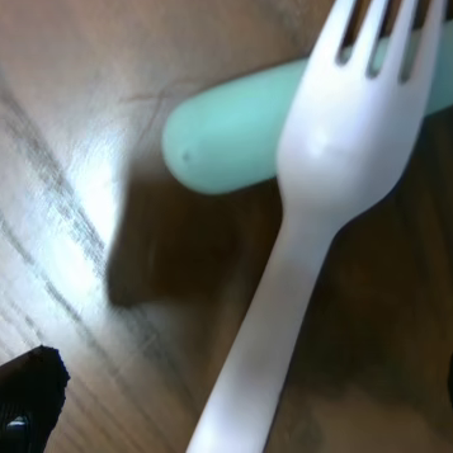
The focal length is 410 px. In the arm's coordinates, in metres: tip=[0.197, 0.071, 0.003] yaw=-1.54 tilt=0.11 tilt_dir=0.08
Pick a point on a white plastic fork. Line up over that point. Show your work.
White plastic fork: pixel (354, 121)
Where the gripper would land: (249, 327)
Error right in the image ~ 0.021 m
Error up in the image ~ 0.055 m
Image right, in the arm's axes = (cos(yaw), sin(yaw)) = (cos(-1.54), sin(-1.54)) = (0.031, -1.000)
Image up, in the arm's axes = (-sin(yaw), cos(yaw)) = (1.000, 0.031)
Move = error right * image right + error up * image up = 0.021 * (0.031, -1.000) + 0.055 * (1.000, 0.031) = (0.056, -0.019) m
New position = tip + move = (0.197, 0.071) + (0.056, -0.019) = (0.253, 0.052) m
Distance to move = sqrt(0.056**2 + (-0.019)**2) = 0.059 m
Lined up before the move (within 0.02 m)? 0.059 >= 0.02, so no
